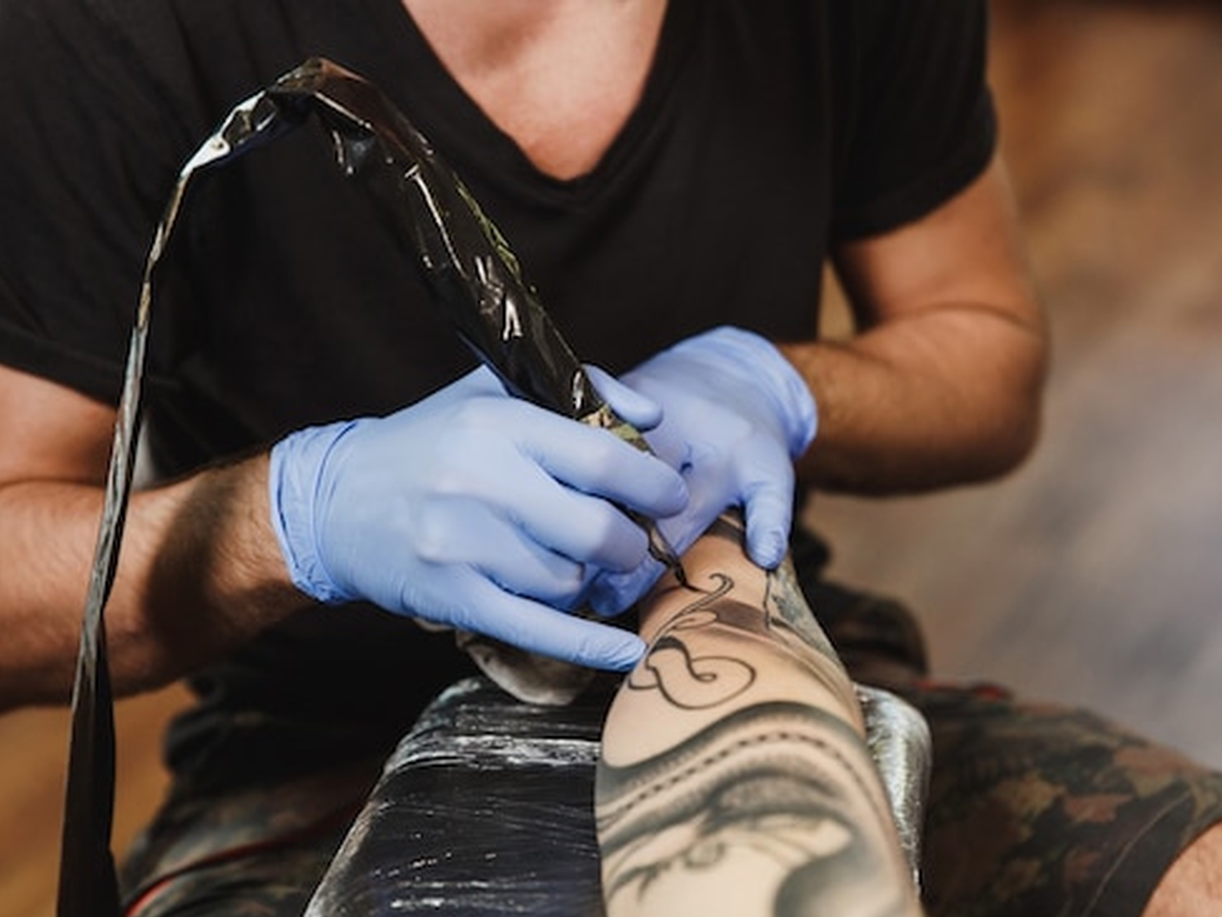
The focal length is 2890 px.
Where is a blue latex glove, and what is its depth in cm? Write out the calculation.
Pixel: (472, 514)
Edge pixels: (271, 494), (677, 509)
Span in the image = √((677 - 271)² + (509 - 494)²) = 406 px
Actual span ≈ 18.1 cm
Distance from the camera = focal length · actual span / span in the image = 2890 · 18.1 / 406 = 128.8 cm
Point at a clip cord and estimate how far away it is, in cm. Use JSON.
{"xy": [467, 306], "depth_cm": 125.0}
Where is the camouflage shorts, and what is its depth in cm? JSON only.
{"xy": [987, 835], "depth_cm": 143.4}
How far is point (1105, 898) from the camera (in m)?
1.382
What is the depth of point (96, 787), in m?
1.254
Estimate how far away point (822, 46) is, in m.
1.563
